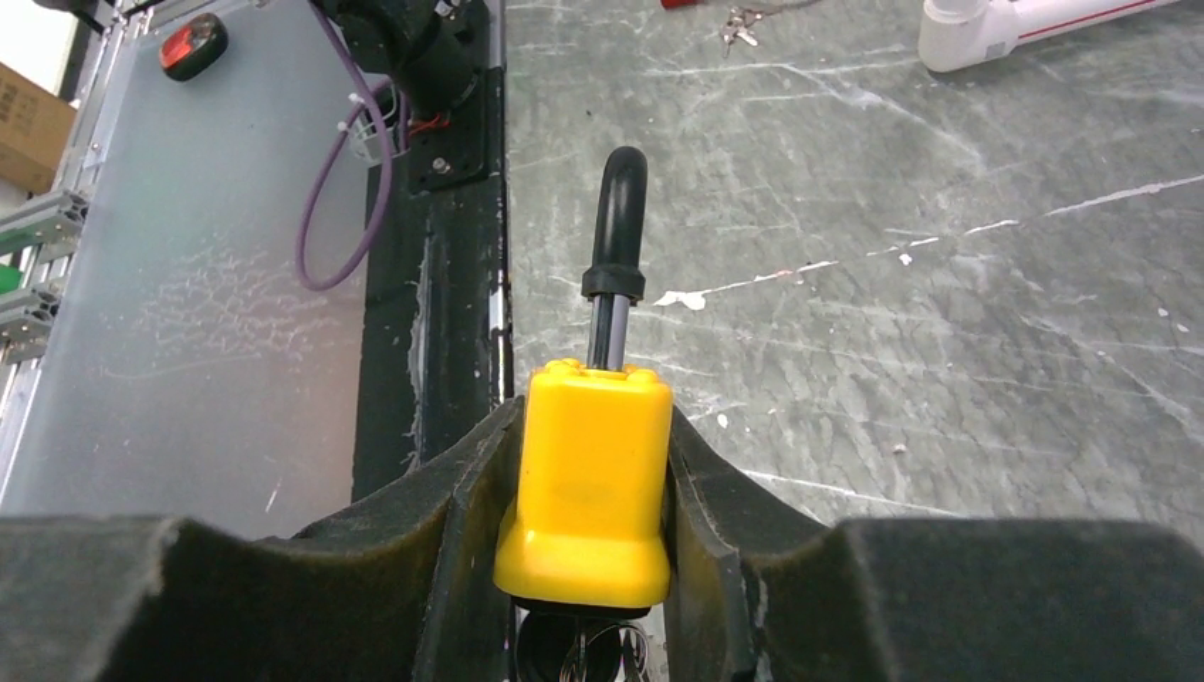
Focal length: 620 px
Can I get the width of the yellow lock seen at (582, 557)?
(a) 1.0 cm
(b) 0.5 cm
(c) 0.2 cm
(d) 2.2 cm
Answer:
d
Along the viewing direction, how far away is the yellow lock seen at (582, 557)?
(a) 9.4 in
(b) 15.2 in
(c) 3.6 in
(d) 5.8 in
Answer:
c
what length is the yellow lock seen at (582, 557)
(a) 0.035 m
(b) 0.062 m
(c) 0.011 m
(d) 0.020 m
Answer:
a
